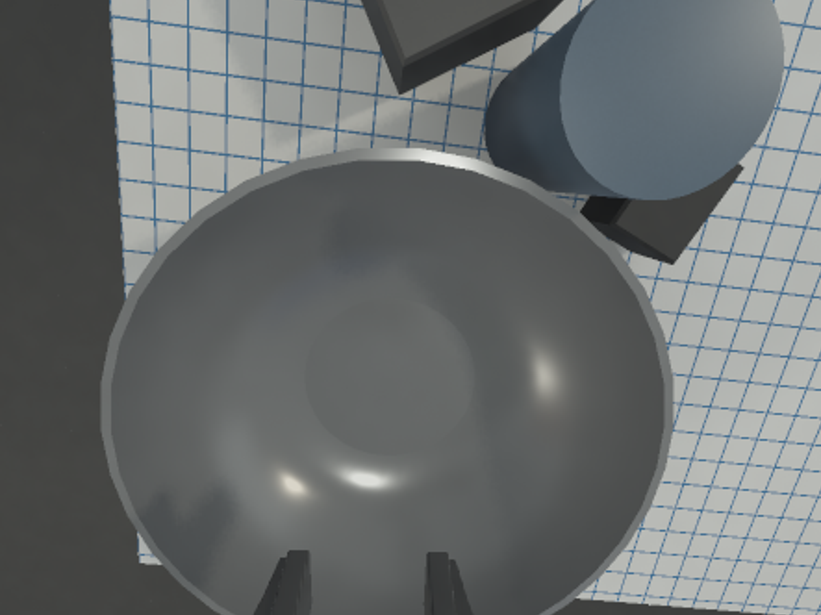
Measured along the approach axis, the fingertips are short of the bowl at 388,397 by 11 cm.
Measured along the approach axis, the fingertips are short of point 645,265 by 11 cm.
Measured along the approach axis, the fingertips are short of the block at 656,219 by 8 cm.
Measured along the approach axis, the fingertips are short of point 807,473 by 11 cm.
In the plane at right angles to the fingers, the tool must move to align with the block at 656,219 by 9 cm to the right and 7 cm up.
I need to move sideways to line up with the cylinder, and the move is 6 cm to the right.
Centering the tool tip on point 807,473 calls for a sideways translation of 20 cm to the right.
